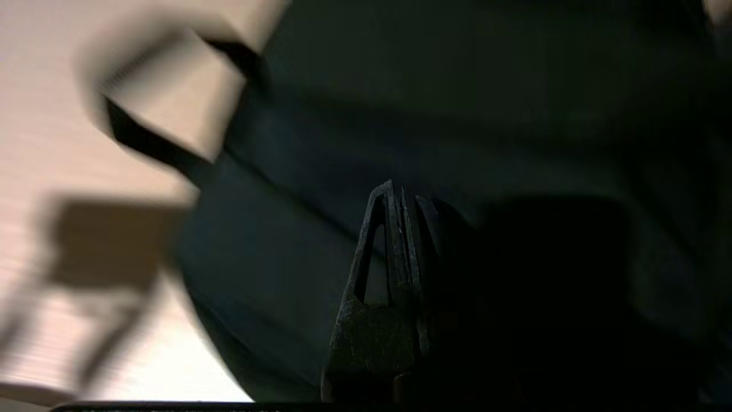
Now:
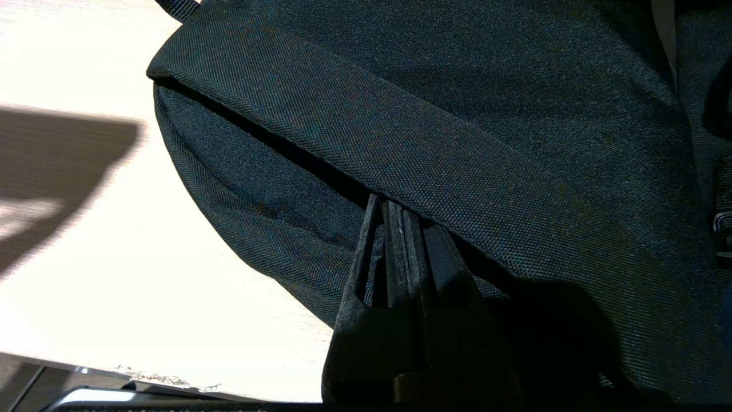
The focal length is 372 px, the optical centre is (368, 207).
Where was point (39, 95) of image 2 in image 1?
[105, 182]
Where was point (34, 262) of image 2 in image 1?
[136, 353]
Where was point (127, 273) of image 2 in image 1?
[205, 363]
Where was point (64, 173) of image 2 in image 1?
[140, 264]
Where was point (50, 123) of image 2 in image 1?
[119, 212]
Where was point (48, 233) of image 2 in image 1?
[141, 325]
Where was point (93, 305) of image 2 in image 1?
[185, 391]
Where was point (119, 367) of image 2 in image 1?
out of view
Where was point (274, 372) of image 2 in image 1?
out of view
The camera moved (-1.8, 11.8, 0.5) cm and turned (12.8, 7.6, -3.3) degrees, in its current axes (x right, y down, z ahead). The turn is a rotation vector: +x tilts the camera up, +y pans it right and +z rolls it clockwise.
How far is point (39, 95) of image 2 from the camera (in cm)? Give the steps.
In image 1: (105, 182)
Lens distortion: small
With the camera's turn undone = (105, 182) rotated by (-12.8, -7.6, 3.3) degrees = (21, 249)
Parallax in y = 249 - 95 = 154 px
Pixels from centre = 249 - 207 = 42 px
Depth = (focal length × move down - pixels from centre × move ahead) / parallax = (372 × 11.8 - 42 × 0.5) / 154 = (4389.6 - 21) / 154 = 4368.6 / 154 = 28.4 cm
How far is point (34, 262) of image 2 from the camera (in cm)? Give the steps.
In image 1: (136, 353)
Lens distortion: small
With the camera's turn undone = (136, 353) rotated by (-12.8, -7.6, 3.3) degrees = (10, 465)
Parallax in y = 465 - 262 = 203 px
Pixels from centre = 465 - 207 = 258 px
Depth = (focal length × move down - pixels from centre × move ahead) / parallax = (372 × 11.8 - 258 × 0.5) / 203 = (4389.6 - 129) / 203 = 4260.6 / 203 = 21.0 cm
